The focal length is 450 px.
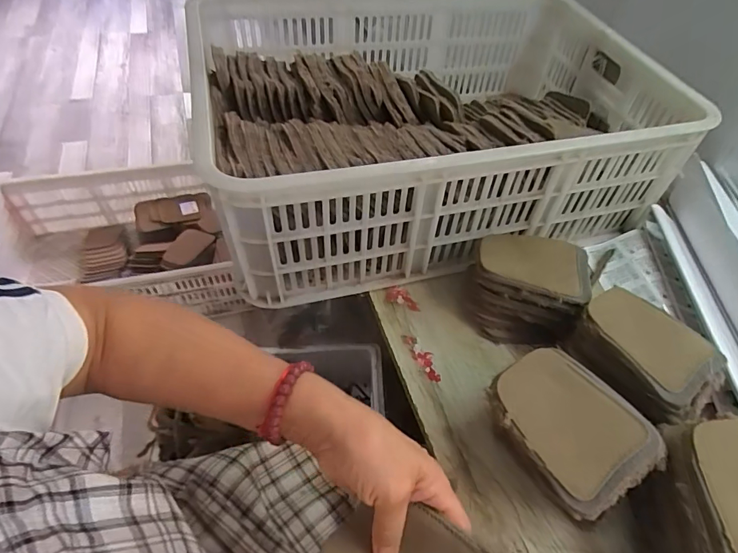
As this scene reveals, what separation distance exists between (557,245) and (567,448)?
0.792 feet

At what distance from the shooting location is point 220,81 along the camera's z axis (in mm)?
532

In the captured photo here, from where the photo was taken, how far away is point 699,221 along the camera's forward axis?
58.6 centimetres

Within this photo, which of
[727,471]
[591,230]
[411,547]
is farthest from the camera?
[591,230]

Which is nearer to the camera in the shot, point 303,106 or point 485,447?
point 485,447

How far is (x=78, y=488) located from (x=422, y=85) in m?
0.574

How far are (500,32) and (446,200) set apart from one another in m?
0.487

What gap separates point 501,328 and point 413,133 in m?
0.258

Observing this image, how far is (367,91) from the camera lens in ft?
1.855

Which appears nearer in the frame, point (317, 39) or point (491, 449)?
point (491, 449)

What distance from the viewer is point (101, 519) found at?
22.3 centimetres

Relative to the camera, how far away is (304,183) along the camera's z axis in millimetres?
409

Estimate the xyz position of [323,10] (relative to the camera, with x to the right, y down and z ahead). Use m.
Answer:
(-0.071, -0.433, 0.730)

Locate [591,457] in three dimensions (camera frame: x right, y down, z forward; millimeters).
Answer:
(184, 150, 361)

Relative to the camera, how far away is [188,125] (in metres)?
1.952

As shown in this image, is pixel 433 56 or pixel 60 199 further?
pixel 60 199

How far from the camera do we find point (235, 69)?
21.97 inches

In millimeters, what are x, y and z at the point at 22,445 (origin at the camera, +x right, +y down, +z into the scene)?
(-160, 78, 225)

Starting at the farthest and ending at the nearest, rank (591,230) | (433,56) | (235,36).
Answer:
(433,56), (235,36), (591,230)

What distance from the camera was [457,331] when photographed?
1.789 ft

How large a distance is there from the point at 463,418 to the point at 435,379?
0.052 m

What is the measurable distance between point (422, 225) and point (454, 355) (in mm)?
157

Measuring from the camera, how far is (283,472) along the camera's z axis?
471mm
